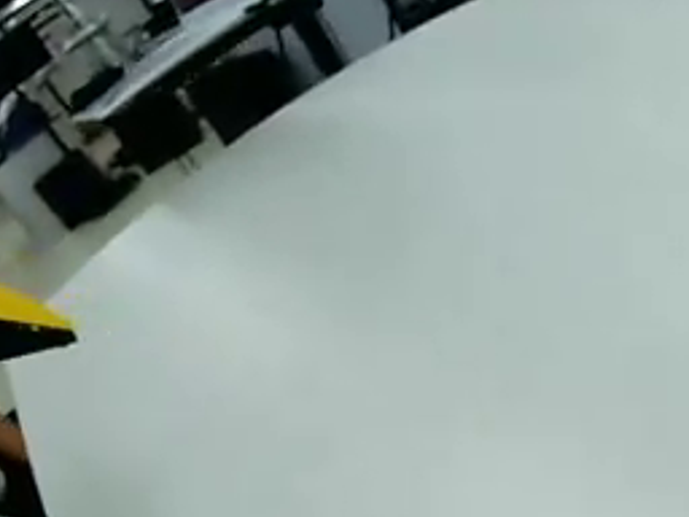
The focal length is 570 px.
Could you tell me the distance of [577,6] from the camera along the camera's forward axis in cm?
48.3

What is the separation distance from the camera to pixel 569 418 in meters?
0.165

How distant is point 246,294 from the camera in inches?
12.01

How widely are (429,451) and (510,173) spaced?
0.166 meters

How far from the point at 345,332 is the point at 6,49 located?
3.177 m

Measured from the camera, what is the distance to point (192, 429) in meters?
0.238

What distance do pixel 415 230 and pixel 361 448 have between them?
0.412 ft

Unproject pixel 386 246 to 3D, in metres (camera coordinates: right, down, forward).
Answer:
(0.020, -0.006, 0.282)

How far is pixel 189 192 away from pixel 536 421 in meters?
0.386

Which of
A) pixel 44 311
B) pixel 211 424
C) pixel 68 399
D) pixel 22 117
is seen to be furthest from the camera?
pixel 22 117

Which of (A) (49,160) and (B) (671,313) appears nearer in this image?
(B) (671,313)

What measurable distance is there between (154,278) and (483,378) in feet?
0.852

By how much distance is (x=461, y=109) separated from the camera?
1.240ft

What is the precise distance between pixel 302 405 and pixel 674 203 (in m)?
0.185

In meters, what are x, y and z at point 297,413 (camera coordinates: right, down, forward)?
(-0.018, 0.061, 0.217)

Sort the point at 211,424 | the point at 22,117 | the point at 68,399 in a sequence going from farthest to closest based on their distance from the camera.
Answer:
the point at 22,117, the point at 68,399, the point at 211,424

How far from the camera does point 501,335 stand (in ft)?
0.673

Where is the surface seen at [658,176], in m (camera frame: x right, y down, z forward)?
(0.146, -0.049, 0.242)

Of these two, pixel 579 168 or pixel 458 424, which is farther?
pixel 579 168

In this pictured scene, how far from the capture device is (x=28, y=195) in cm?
297.0

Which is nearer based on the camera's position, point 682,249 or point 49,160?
point 682,249

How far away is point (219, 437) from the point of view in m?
0.226

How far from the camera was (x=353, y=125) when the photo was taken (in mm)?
434
